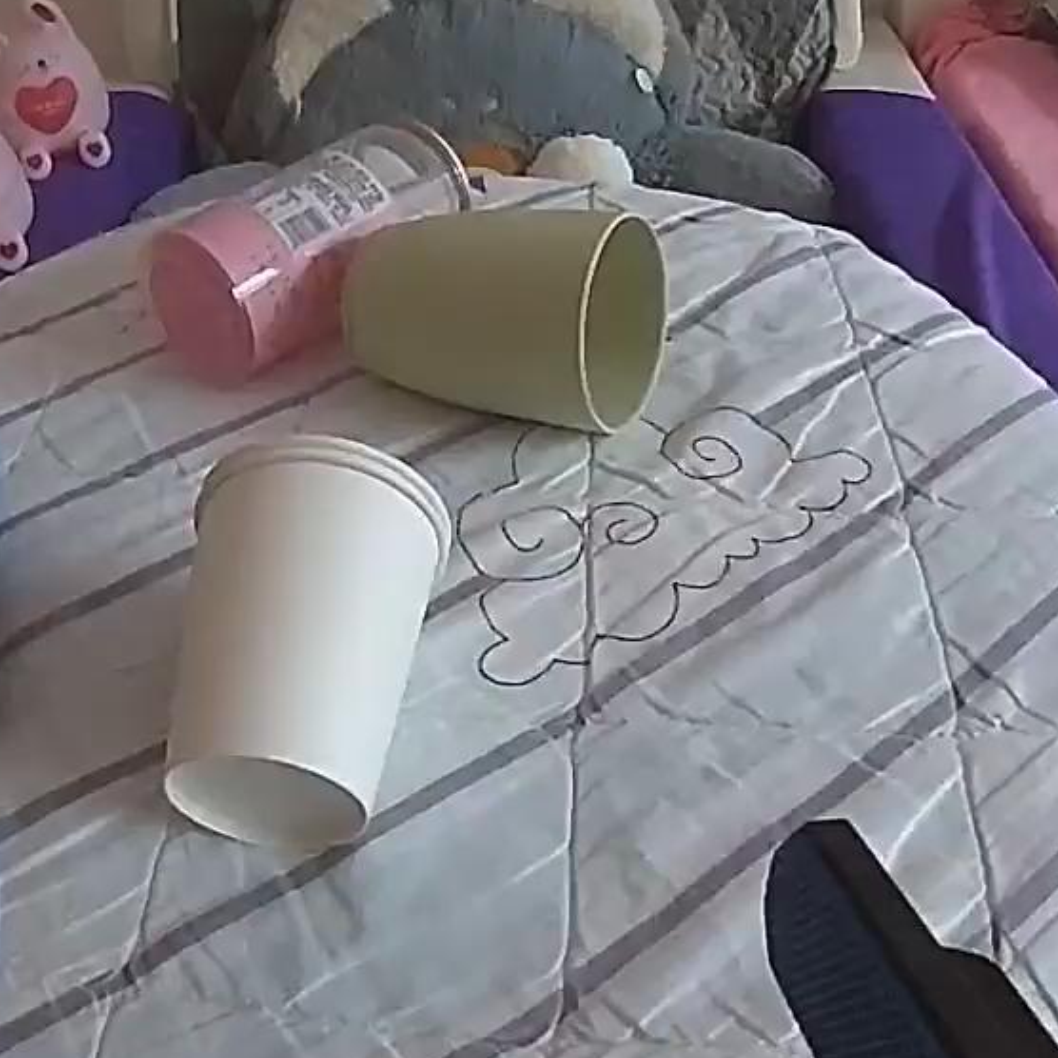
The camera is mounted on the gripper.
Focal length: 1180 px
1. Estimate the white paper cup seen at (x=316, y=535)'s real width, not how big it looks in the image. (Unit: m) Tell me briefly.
0.061 m wide.
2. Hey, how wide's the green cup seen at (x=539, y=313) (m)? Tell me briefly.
Maybe 0.072 m.
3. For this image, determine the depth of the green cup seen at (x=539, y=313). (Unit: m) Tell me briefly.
Around 0.382 m.
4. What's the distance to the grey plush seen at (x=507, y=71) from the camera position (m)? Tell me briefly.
It's about 0.982 m away.
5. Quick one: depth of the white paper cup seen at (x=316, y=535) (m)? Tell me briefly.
Close to 0.308 m.
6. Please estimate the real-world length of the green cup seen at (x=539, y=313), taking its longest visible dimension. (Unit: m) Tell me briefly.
I make the green cup seen at (x=539, y=313) about 0.122 m.
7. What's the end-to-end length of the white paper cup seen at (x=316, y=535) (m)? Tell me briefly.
0.111 m, roughly.
